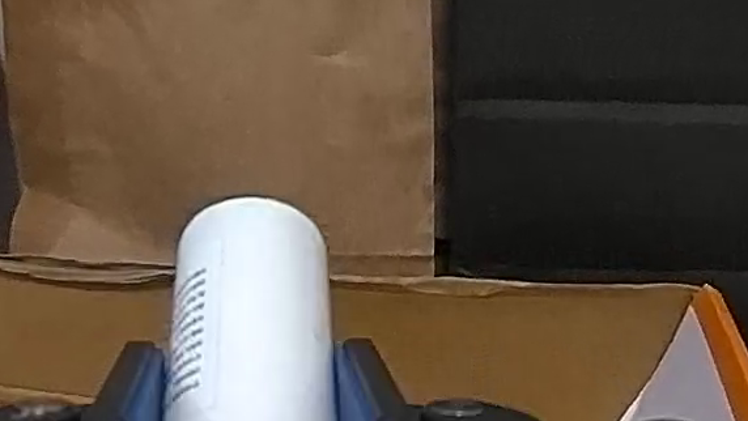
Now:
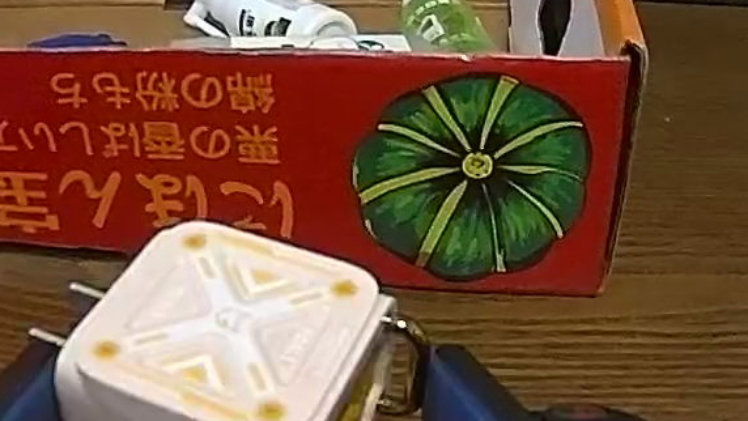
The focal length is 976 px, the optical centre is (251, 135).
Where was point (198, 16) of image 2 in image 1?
out of view
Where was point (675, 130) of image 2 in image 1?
out of view
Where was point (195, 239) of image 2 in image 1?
out of view
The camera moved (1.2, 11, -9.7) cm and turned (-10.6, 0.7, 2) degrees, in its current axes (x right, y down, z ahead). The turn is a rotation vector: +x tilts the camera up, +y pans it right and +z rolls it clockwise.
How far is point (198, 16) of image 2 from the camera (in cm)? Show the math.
Match in image 1: out of view, so can't triangulate
Estimated depth ≈ 44.4 cm
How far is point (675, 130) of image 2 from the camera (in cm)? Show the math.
Match in image 1: out of view, so can't triangulate
Estimated depth ≈ 33.2 cm
